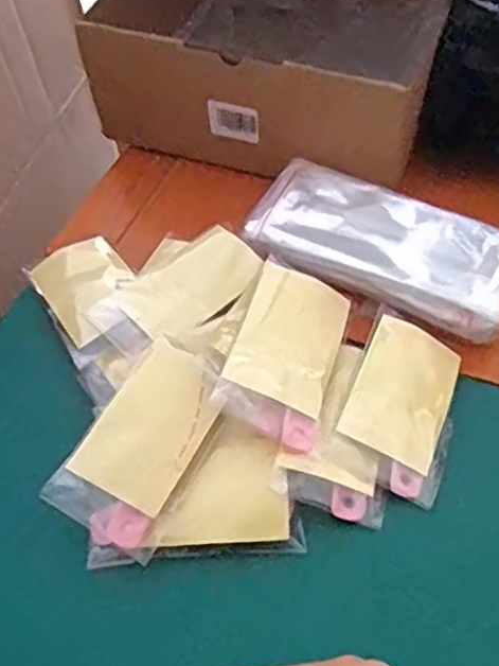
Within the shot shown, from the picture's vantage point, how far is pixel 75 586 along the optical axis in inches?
15.13

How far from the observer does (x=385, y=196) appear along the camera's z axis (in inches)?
19.76

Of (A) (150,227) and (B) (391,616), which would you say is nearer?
(B) (391,616)

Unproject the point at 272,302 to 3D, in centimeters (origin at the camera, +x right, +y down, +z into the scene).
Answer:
(1.5, -1.8, 42.6)

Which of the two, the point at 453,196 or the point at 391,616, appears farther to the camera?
the point at 453,196

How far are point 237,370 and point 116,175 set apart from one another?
0.880 feet

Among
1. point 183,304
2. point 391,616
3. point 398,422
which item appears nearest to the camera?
point 391,616

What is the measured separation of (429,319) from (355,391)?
78 millimetres

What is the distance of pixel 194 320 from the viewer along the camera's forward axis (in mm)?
448

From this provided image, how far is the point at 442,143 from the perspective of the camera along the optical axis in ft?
1.768

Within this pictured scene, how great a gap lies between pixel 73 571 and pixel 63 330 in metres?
0.159

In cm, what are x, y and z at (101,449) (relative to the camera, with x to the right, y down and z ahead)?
(-8.3, 6.6, 39.3)

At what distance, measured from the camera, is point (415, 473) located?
40.0 cm

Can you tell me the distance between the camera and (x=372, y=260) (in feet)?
1.555

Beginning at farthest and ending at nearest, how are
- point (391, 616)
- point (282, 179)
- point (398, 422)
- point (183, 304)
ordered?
1. point (282, 179)
2. point (183, 304)
3. point (398, 422)
4. point (391, 616)

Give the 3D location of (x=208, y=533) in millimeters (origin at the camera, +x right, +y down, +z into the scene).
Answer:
(-23, 111, 381)

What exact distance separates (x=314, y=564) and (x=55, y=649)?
14.8cm

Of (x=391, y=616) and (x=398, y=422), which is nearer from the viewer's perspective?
(x=391, y=616)

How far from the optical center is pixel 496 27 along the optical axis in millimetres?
502

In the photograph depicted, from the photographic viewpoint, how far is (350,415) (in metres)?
0.405

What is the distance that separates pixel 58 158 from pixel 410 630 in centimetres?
53.4

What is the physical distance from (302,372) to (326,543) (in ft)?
0.323

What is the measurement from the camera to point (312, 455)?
392 millimetres
